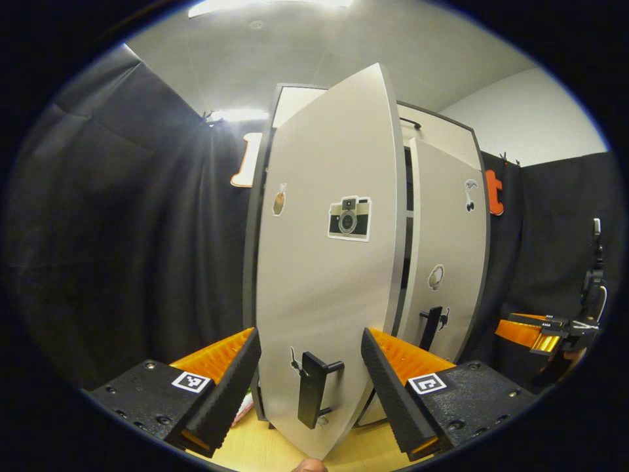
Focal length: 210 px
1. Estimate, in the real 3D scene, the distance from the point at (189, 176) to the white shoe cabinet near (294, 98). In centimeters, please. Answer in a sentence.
In the real scene, the point at (189, 176) and the white shoe cabinet near (294, 98) are separated by 59.4 cm, point to point.
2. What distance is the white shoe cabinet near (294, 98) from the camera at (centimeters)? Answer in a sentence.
The depth of the white shoe cabinet near (294, 98) is 36.2 cm.
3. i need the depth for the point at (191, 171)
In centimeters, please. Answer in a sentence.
Relative to the camera, the point at (191, 171) sits at a depth of 72.7 cm.
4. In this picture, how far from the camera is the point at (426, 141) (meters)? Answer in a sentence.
The distance from the camera to the point at (426, 141) is 0.386 m.
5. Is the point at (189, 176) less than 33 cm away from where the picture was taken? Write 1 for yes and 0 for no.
0
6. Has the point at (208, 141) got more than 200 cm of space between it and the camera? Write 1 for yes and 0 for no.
0
